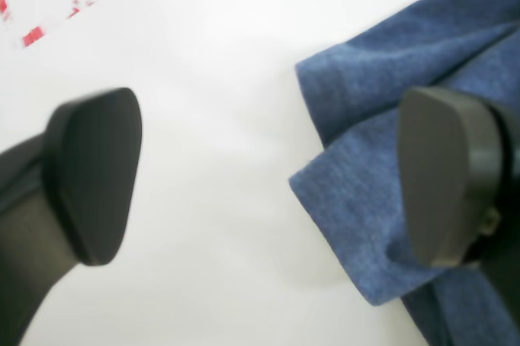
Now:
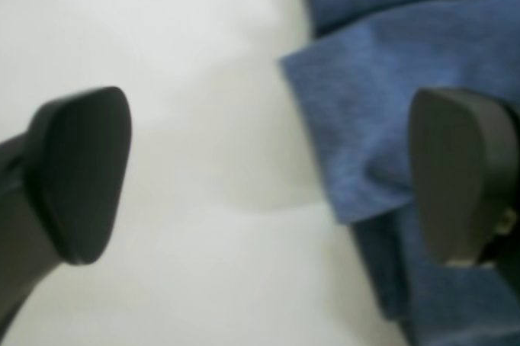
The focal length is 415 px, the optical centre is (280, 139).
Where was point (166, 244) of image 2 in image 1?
[233, 320]
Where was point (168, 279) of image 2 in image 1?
out of view
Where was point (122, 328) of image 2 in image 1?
out of view
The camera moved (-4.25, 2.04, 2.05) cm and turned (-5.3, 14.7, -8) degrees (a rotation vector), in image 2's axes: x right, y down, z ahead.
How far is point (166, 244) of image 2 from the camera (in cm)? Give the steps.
In image 1: (233, 320)
Lens distortion: small
Without the rotation = (233, 320) rotated by (5.3, -14.7, 8) degrees = (100, 271)
Disparity in x = 100 - 166 = -66 px
Pixels from centre = 100 - 280 = -180 px
Depth = (focal length * move right - pixels from centre * move ahead) / disparity = (415 * (-4.25) - (-180) * 2.05) / (-66) = (-1763.75 - (-369)) / (-66) = -1394.75 / (-66) = 21.1 cm
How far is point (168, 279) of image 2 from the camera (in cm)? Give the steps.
In image 1: out of view, so can't triangulate
Estimated depth ~ 21.4 cm
